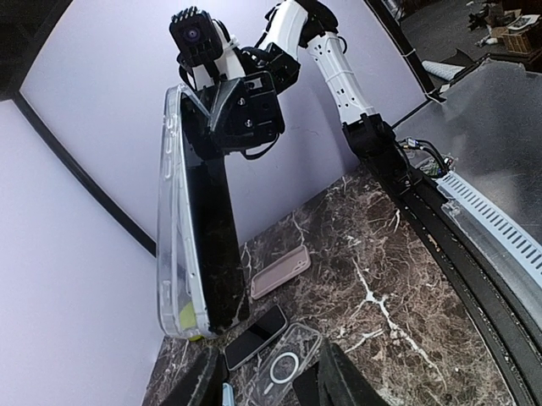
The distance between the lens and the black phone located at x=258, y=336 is 49.5 centimetres.
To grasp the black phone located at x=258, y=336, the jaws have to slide left.
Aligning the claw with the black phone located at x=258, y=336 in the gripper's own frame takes 1.4 centimetres to the left and 33.5 centimetres down.
